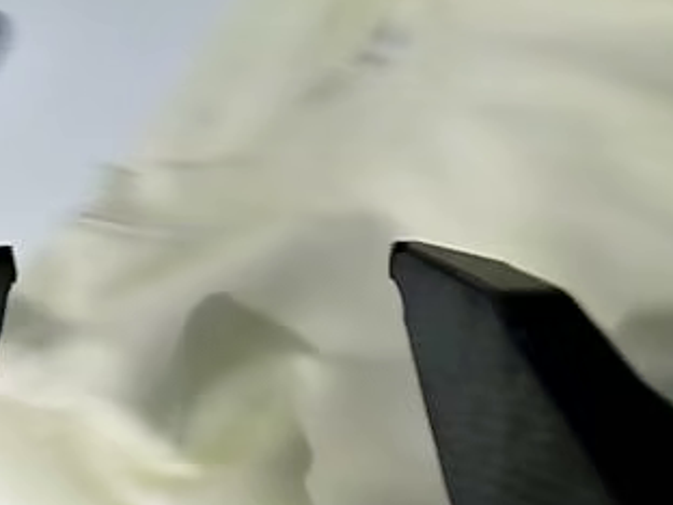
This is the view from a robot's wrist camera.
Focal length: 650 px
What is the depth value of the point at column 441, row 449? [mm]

92

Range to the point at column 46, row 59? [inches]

9.8

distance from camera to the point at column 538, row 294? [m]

0.075

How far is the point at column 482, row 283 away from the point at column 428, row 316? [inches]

0.7

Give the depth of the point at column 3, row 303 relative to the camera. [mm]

91

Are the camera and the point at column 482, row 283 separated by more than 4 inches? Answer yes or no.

No.

